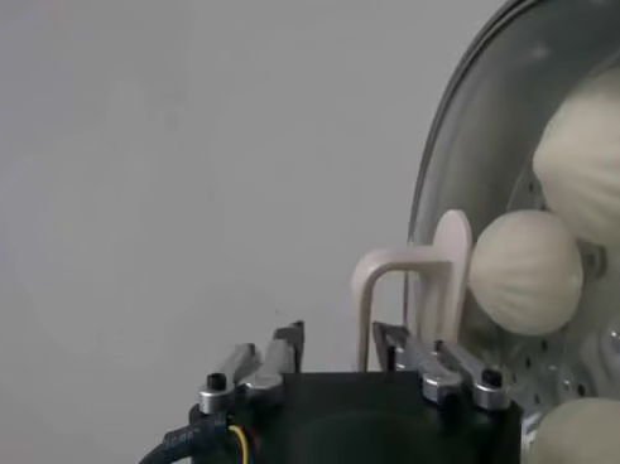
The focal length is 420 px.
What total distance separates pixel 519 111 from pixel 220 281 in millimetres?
368

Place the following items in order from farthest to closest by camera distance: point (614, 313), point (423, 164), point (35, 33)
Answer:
point (35, 33) → point (423, 164) → point (614, 313)

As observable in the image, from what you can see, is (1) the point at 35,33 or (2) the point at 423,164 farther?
(1) the point at 35,33

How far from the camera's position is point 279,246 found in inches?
19.62

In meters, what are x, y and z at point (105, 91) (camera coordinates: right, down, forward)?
(-0.231, -0.159, 0.473)

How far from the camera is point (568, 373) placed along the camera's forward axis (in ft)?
0.79

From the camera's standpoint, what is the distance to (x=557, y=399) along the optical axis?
0.818 ft

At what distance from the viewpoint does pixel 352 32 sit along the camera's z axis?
484mm

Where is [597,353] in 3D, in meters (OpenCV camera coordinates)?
(0.157, 0.066, 0.220)

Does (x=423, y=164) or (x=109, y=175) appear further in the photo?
(x=109, y=175)

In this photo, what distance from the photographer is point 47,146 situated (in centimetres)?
47.3

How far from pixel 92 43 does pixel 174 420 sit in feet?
1.47

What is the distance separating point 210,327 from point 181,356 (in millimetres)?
49

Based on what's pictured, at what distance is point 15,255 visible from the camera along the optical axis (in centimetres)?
47.8

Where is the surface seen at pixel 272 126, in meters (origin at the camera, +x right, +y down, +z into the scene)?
(-0.044, -0.123, 0.488)

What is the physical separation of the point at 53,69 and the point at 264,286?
1.118ft

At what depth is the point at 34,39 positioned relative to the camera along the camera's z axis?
465mm

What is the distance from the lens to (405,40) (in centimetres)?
48.8

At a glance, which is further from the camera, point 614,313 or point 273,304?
point 273,304

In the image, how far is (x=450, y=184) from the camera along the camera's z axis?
0.950 feet

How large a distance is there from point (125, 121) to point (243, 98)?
13.6 centimetres

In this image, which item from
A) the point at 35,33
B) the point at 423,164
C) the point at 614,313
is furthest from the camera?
the point at 35,33

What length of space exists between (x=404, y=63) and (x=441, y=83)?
0.165 feet
